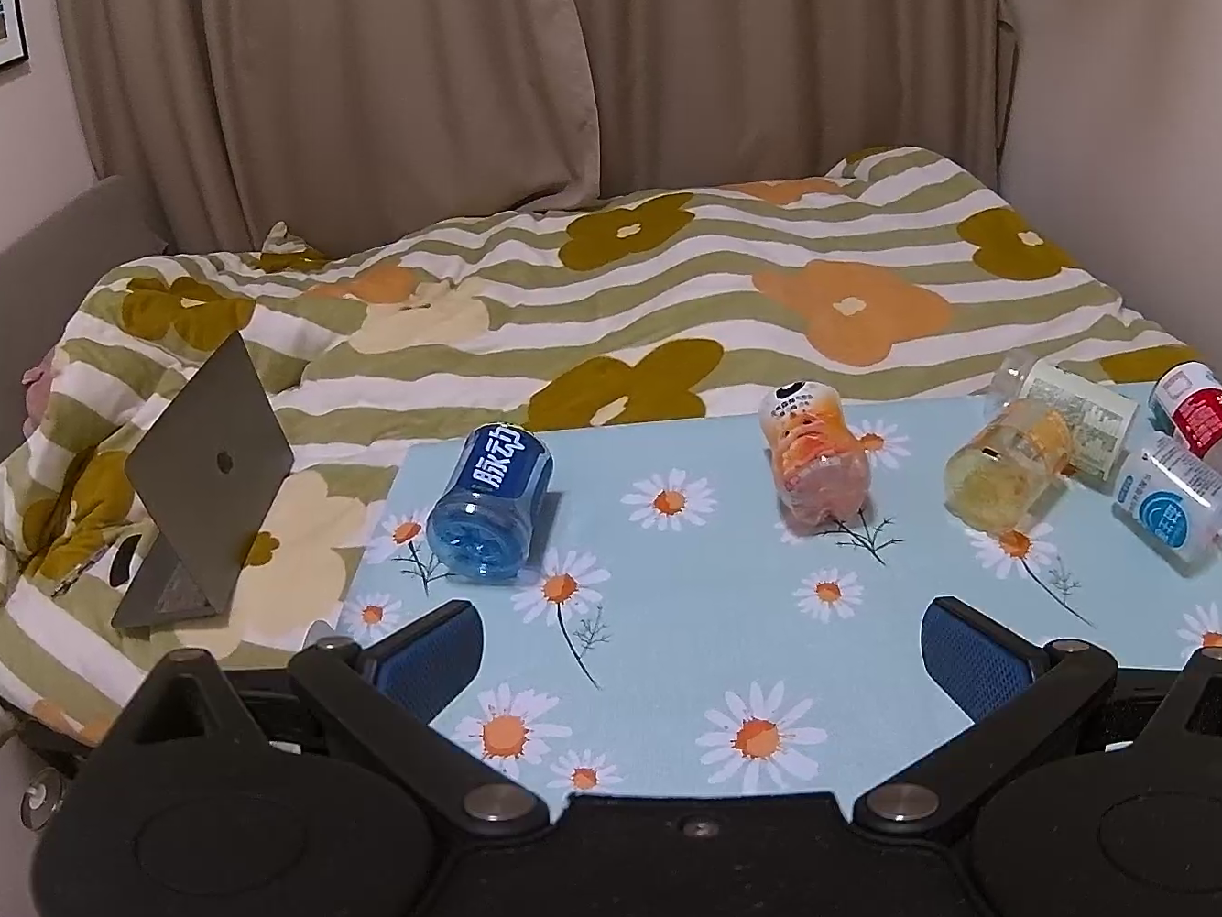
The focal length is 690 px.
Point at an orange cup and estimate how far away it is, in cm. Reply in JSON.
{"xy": [811, 460], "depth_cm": 40.3}
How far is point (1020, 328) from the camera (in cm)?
90.1
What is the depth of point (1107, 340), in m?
0.802
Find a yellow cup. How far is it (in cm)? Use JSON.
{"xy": [1008, 464], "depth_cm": 38.2}
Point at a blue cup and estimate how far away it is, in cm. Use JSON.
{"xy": [491, 501], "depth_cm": 39.2}
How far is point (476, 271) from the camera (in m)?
1.187
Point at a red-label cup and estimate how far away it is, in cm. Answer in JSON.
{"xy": [1213, 429], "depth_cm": 39.7}
